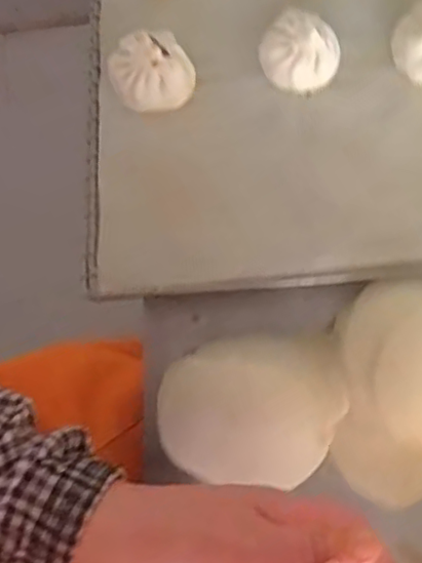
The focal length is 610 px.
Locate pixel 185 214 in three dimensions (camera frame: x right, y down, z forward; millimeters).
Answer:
(-16, -47, 414)

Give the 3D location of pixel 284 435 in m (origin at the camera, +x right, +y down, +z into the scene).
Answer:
(0.048, 0.093, 0.391)

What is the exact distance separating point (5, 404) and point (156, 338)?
5.73 inches

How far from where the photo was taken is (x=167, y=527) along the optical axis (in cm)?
27.9

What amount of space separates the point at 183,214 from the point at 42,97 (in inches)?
43.67

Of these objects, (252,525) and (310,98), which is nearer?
(252,525)

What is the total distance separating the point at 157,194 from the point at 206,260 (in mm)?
59

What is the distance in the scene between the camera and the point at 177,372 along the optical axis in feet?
1.372

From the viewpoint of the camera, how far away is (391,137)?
15.37 inches

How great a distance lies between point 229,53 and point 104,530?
0.309 meters

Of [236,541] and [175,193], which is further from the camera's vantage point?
[175,193]

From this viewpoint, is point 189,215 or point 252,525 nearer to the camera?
point 252,525

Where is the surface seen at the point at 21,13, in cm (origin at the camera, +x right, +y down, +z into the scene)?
(-40.0, -57.7, 129.9)

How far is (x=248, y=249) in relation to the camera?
0.401 meters

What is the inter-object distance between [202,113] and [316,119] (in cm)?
8.1

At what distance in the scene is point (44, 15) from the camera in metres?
1.307

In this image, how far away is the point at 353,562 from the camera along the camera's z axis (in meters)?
0.261

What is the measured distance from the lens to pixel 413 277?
1.278ft

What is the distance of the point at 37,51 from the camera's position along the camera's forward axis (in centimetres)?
137.4

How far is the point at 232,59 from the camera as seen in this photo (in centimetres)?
42.4
